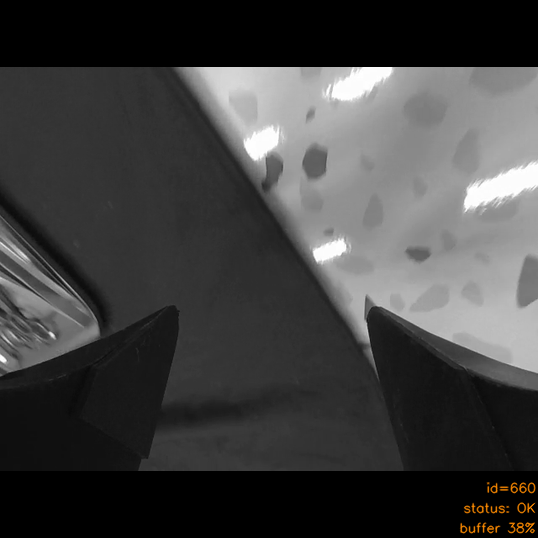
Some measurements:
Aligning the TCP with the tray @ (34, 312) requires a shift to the left.
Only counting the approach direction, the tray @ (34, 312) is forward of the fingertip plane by 83 millimeters.
